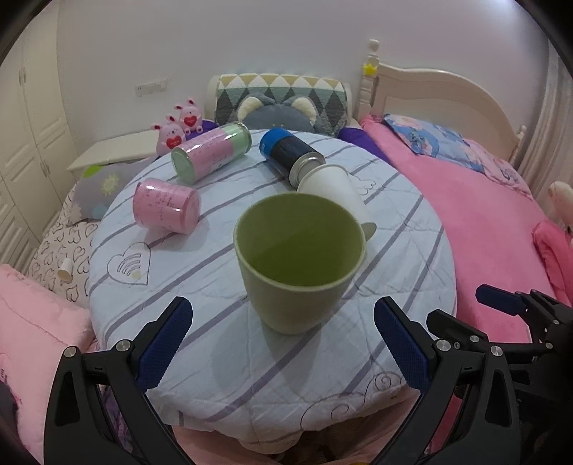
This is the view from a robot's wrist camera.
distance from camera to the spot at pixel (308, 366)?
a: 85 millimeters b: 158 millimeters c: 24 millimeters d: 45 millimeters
b
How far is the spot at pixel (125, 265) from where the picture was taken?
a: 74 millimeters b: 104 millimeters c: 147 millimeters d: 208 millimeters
d
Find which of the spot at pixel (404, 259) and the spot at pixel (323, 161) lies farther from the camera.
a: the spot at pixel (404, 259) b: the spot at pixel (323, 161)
b
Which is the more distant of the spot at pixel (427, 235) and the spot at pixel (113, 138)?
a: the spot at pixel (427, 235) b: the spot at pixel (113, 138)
b
